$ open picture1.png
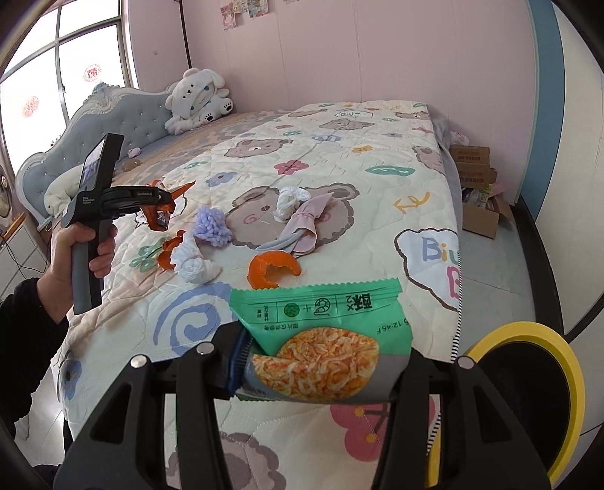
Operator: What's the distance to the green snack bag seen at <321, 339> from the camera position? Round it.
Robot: ~0.08 metres
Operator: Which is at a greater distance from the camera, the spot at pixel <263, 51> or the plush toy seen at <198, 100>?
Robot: The plush toy seen at <198, 100>
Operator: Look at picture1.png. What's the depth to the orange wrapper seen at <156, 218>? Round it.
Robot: ~0.30 metres
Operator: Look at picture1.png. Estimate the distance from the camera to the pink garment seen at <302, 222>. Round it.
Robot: ~0.29 metres
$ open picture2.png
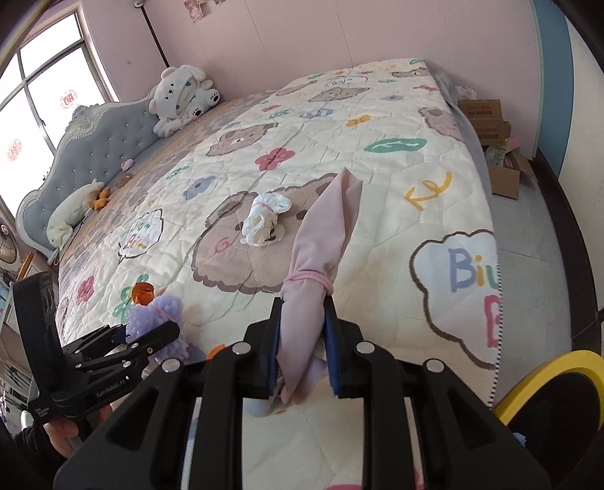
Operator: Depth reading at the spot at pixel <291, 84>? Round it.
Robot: ~1.19 metres
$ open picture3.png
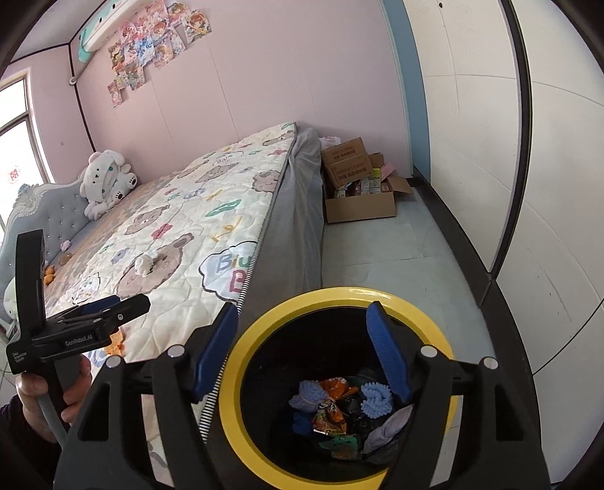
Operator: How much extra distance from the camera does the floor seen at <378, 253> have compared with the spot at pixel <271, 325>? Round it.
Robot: ~0.85 metres
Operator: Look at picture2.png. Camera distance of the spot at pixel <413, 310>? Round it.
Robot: ~0.17 metres
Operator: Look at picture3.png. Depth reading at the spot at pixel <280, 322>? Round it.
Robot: ~0.31 metres
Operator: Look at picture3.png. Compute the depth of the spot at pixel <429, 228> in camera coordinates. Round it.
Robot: ~1.19 metres
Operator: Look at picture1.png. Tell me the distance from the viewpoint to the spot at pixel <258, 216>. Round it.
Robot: ~0.37 metres
